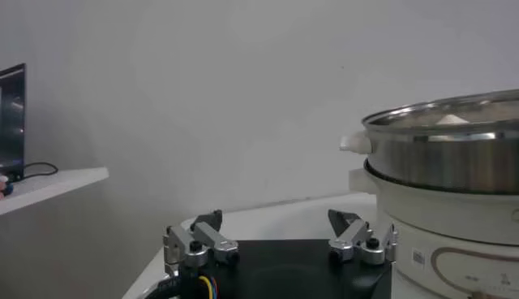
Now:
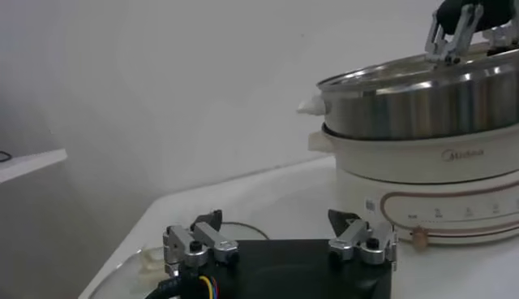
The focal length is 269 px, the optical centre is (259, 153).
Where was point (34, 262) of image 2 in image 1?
[65, 272]
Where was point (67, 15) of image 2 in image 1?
[121, 43]
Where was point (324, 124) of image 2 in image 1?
[367, 162]
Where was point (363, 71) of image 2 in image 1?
[411, 108]
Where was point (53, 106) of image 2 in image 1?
[100, 124]
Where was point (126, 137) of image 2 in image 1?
[162, 158]
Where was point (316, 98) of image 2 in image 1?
[360, 135]
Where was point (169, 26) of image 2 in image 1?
[212, 55]
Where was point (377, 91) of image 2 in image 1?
[430, 137]
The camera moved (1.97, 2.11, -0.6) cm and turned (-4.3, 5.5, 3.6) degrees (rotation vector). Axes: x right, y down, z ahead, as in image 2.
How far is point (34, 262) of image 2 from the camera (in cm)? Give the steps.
In image 1: (65, 272)
Lens distortion: small
With the camera's turn undone = (65, 272) rotated by (4.3, -5.5, -3.6) degrees = (38, 270)
Shift in y = 270 - 262 = 8 px, too small to triangulate
Estimated depth ≈ 81.6 cm
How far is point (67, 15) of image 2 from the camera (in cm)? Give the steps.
In image 1: (121, 43)
Lens distortion: small
With the camera's turn undone = (121, 43) rotated by (4.3, -5.5, -3.6) degrees = (73, 22)
Shift in y = 22 - 15 = 7 px, too small to triangulate
Estimated depth ≈ 62.4 cm
